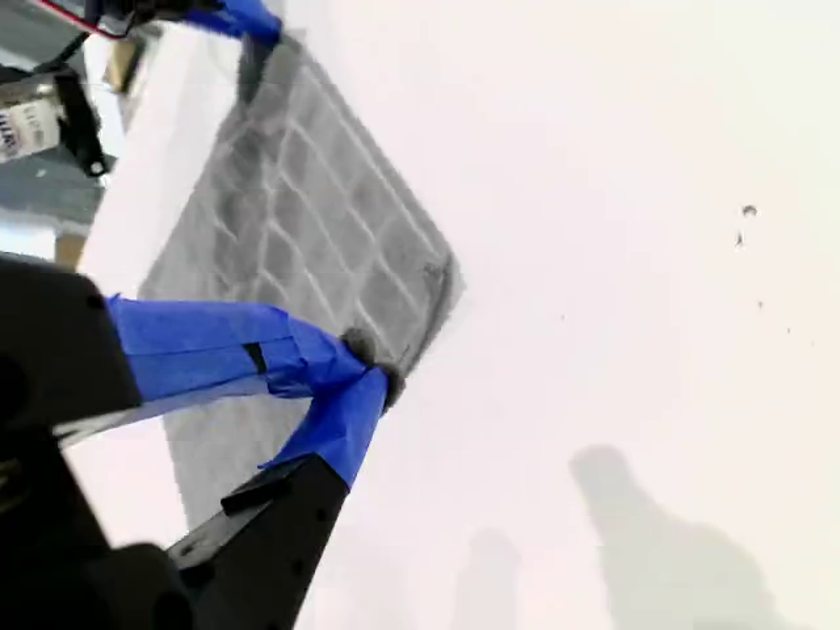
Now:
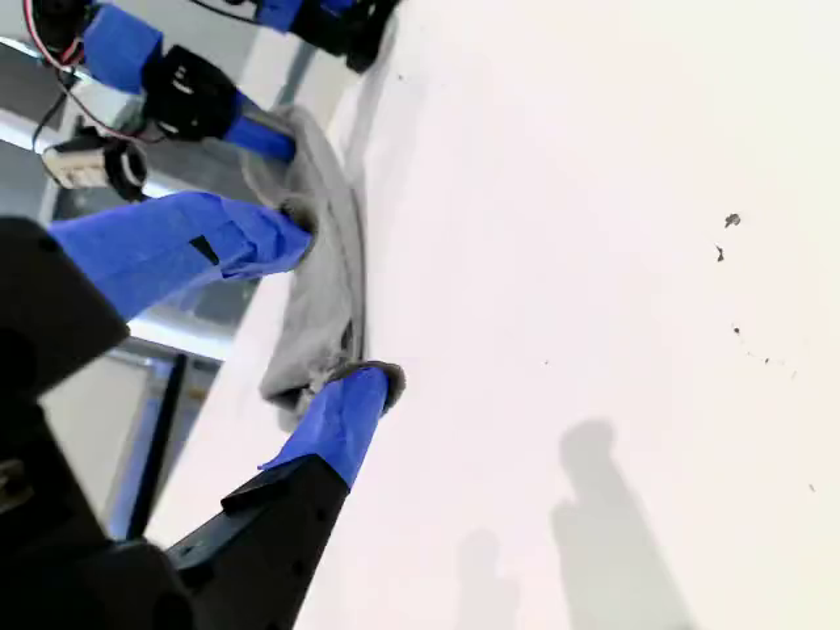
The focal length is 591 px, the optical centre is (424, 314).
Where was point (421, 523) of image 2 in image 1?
[413, 426]
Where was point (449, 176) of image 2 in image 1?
[374, 59]
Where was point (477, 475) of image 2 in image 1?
[471, 386]
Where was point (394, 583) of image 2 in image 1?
[390, 477]
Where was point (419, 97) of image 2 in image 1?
out of view
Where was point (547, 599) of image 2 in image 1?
[565, 488]
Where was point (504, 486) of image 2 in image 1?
[505, 396]
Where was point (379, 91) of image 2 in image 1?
out of view
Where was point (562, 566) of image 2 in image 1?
[577, 463]
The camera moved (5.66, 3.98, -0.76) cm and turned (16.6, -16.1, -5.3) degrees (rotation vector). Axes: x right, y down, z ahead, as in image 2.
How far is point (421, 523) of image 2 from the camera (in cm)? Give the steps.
Match in image 1: (413, 426)
Lens distortion: small
With the camera's turn undone = (413, 426) rotated by (-16.6, 16.1, 5.3) degrees = (571, 635)
Disparity in x = 571 - 421 = 150 px
Pixels from centre = 571 - 424 = 147 px
Depth = (focal length * move right - pixels from centre * move ahead) / disparity = (591 * 5.66 - 147 * (-0.76)) / 150 = (3345.06 - (-111.72)) / 150 = 3456.78 / 150 = 23.0 cm
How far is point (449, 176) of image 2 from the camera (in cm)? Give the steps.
Match in image 1: (374, 59)
Lens distortion: small
With the camera's turn undone = (374, 59) rotated by (-16.6, 16.1, 5.3) degrees = (555, 246)
Disparity in x = 555 - 449 = 106 px
Pixels from centre = 555 - 424 = 131 px
Depth = (focal length * move right - pixels from centre * move ahead) / disparity = (591 * 5.66 - 131 * (-0.76)) / 106 = (3345.06 - (-99.56)) / 106 = 3444.62 / 106 = 32.5 cm
